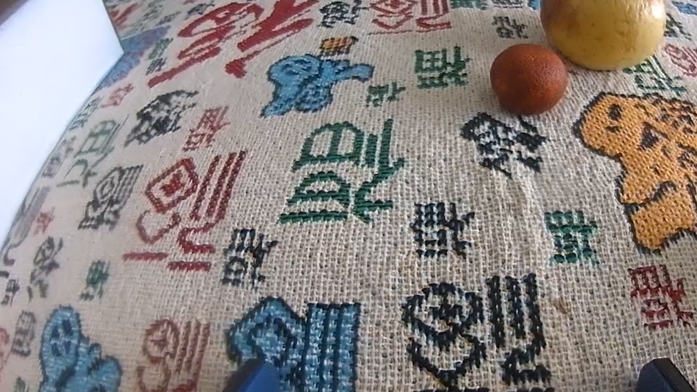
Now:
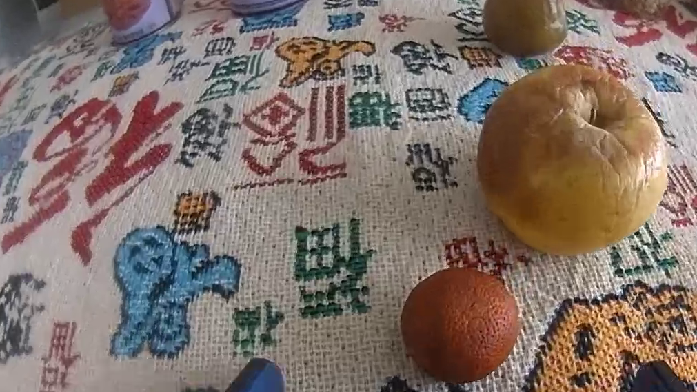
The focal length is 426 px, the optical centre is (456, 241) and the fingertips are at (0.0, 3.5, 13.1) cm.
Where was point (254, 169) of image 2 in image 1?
[382, 26]
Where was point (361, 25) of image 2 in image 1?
out of view
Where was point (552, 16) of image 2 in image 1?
out of view
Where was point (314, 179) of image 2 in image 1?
[428, 30]
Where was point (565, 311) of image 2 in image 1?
[601, 97]
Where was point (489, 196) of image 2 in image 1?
[548, 30]
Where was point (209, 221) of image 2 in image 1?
[349, 49]
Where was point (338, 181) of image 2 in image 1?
[445, 30]
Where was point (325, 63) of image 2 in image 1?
out of view
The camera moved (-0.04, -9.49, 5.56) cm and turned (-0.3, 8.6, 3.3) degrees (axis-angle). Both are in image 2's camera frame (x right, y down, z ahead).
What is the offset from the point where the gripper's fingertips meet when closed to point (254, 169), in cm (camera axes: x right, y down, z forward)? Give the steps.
Same point in image 1: (382, 26)
Lens distortion: too large to triangulate
Estimated depth ≈ 16.3 cm
Right of the camera ≈ -8.5 cm
Down from the camera ≈ -3.0 cm
From the fingertips = (right, down, depth) - fingertips = (-8.5, -3.0, 16.3) - (0.0, 3.5, 13.1) = (-8.5, -6.5, 3.2) cm
Between the fingers? no
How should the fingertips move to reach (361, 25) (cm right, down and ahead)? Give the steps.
Same point in image 1: out of view, so can't triangulate
Estimated depth ≈ 23.8 cm
Right of the camera ≈ -5.9 cm
Down from the camera ≈ -13.5 cm
From the fingertips = (right, down, depth) - fingertips = (-5.9, -13.5, 23.8) - (0.0, 3.5, 13.1) = (-5.9, -17.0, 10.7) cm
Between the fingers? no
